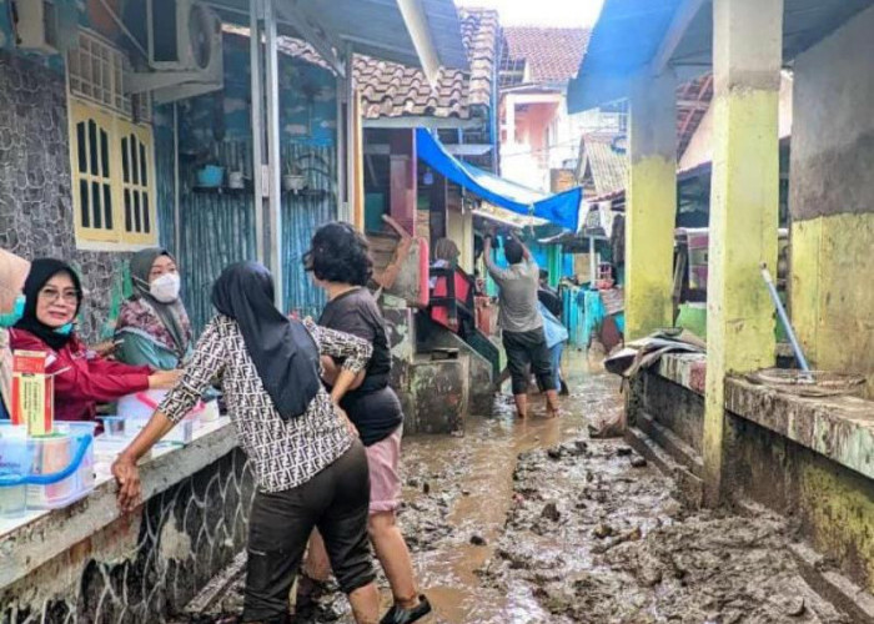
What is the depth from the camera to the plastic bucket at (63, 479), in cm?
250.2
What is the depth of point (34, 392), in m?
2.594
